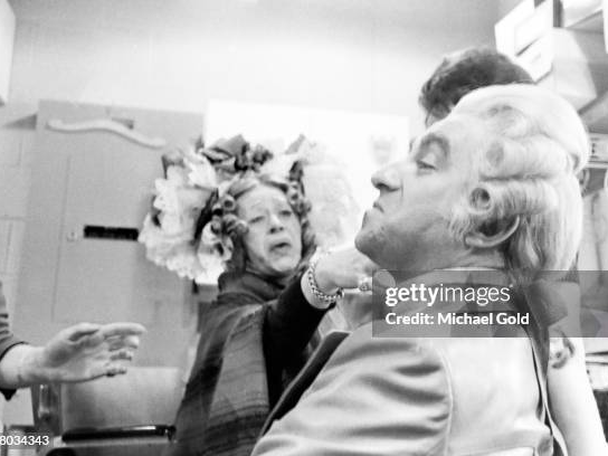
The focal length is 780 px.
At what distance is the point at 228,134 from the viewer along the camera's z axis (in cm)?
234

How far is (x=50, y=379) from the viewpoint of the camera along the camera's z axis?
3.42 feet

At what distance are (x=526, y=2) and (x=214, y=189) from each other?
77 centimetres

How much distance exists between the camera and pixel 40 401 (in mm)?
1478

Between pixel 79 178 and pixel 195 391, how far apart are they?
1.22 metres

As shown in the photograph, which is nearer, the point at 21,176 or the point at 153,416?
the point at 153,416

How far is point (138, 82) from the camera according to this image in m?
2.48

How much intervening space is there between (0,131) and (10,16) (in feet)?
1.12

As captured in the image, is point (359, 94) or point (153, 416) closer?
point (153, 416)

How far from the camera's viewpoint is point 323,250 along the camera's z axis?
153 centimetres

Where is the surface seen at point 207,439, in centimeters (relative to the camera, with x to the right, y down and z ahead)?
(-14, 31, 113)

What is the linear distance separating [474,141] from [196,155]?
911 millimetres

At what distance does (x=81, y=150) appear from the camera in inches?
91.3

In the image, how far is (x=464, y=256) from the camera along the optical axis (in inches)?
27.0

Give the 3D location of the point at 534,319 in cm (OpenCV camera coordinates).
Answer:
(20, 8, 69)

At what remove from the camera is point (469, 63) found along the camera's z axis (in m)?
0.99

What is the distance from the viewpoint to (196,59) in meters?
2.53

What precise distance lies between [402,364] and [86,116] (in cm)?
198

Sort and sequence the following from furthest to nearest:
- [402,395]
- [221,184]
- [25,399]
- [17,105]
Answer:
[17,105], [25,399], [221,184], [402,395]

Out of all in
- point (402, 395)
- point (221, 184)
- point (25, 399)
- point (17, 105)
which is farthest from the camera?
point (17, 105)

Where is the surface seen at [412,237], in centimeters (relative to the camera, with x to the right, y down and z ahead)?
(10, 1, 69)

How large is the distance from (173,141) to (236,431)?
4.72ft

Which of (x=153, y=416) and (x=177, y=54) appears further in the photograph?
(x=177, y=54)
